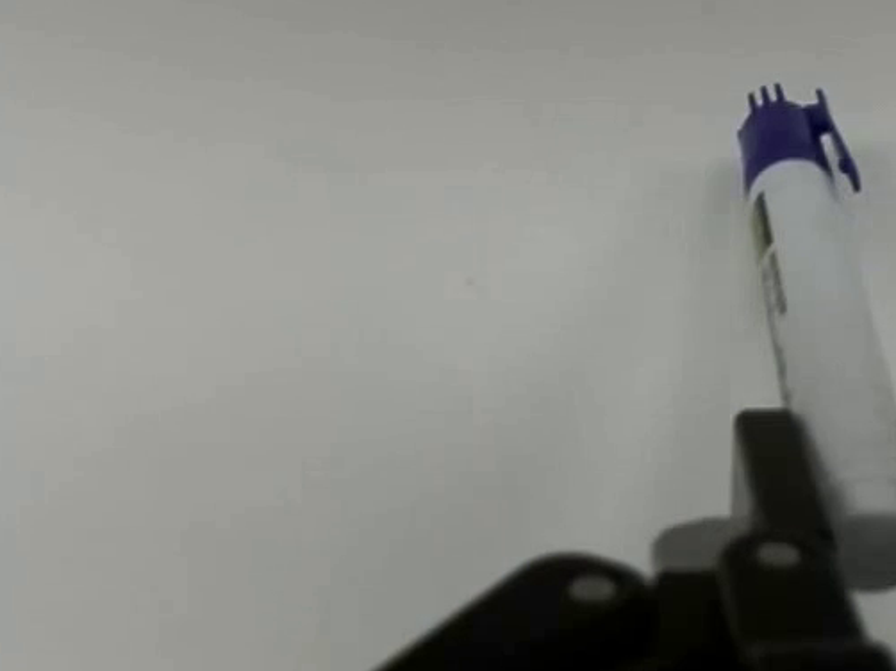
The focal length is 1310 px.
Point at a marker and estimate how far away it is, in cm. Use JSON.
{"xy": [834, 375], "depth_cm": 17.3}
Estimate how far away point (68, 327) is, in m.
0.276
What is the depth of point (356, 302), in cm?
27.2
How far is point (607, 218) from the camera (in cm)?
27.2
